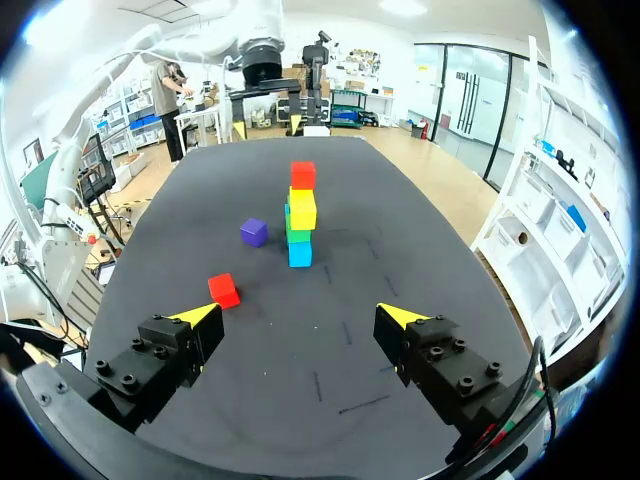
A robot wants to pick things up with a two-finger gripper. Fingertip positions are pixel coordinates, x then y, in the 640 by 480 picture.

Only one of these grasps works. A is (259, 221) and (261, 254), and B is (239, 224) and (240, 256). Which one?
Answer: A

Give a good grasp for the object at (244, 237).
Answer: [[251, 250], [268, 227]]

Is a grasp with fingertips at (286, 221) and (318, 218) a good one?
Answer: Yes

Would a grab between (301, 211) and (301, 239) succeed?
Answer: No

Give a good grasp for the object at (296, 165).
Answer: [[274, 189], [329, 187]]

